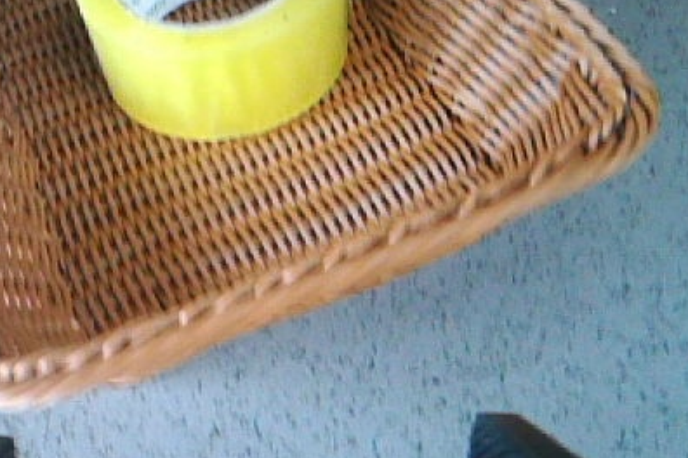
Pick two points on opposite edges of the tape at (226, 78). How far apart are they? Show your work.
Real span ≈ 10.6 cm
Edge pixels: (80, 11), (346, 11)
Span in pixels = 346 - 80 = 266 px
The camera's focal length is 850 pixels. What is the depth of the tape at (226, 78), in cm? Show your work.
Depth = focal length × real span / span in pixels = 850 × 10.6 / 266 = 33.9 cm
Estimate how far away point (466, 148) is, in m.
0.337
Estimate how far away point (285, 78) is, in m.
0.338
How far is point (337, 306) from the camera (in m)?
0.322
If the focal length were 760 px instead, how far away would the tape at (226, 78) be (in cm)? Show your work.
Depth = focal length × real span / span in pixels = 760 × 10.6 / 266 = 30.3 cm
